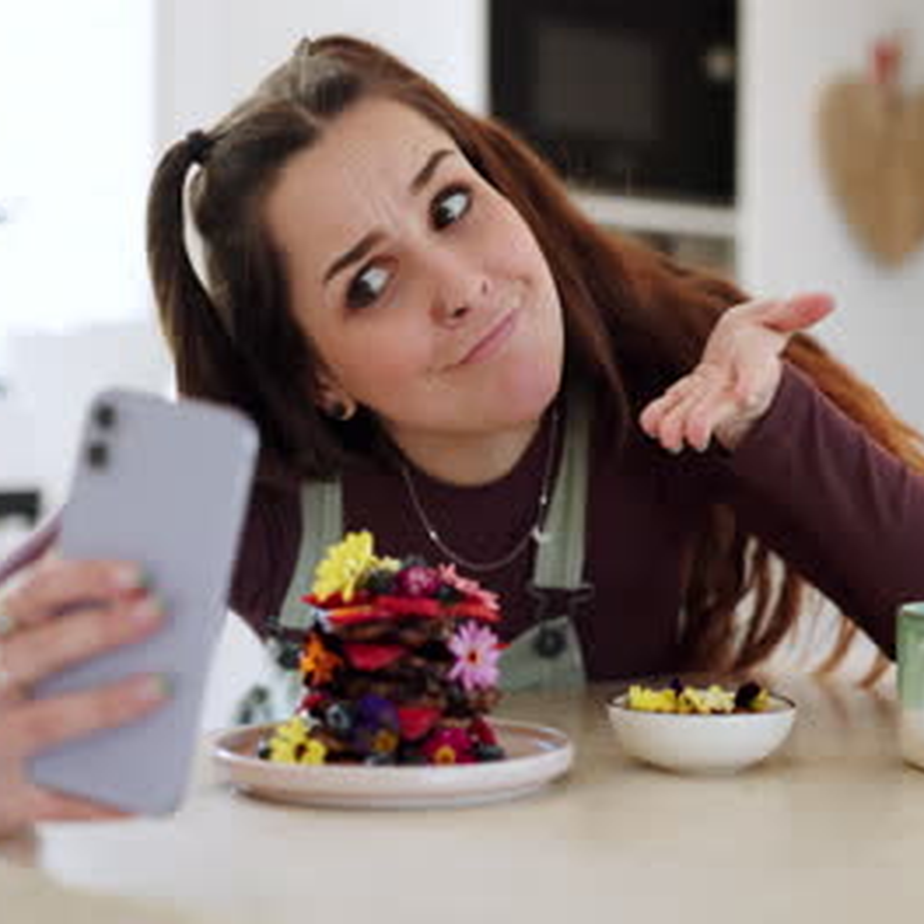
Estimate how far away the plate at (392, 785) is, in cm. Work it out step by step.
Edge pixels: (217, 770), (573, 763)
Actual size ≈ 17.0 cm
Size in pixels = sqrt((573 - 217)^2 + (770 - 763)^2) = 356 px
Focal length ≈ 1870 px
Distance = focal length * actual size / size in pixels = 1870 * 17.0 / 356 = 89.3 cm
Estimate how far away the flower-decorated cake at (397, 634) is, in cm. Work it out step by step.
Edge pixels: (261, 750), (503, 750)
Actual size ≈ 12.0 cm
Size in pixels = 503 - 261 = 242 px
Distance = focal length * actual size / size in pixels = 1870 * 12.0 / 242 = 92.7 cm
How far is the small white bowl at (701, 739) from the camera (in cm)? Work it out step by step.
Edge pixels: (607, 719), (795, 724)
Actual size ≈ 9.7 cm
Size in pixels = sqrt((795 - 607)^2 + (724 - 719)^2) = 188 px
Distance = focal length * actual size / size in pixels = 1870 * 9.7 / 188 = 96.5 cm
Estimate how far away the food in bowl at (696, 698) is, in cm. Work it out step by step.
Edge pixels: (619, 698), (773, 700)
Actual size ≈ 8.2 cm
Size in pixels = sqrt((773 - 619)^2 + (700 - 698)^2) = 154 px
Distance = focal length * actual size / size in pixels = 1870 * 8.2 / 154 = 99.6 cm
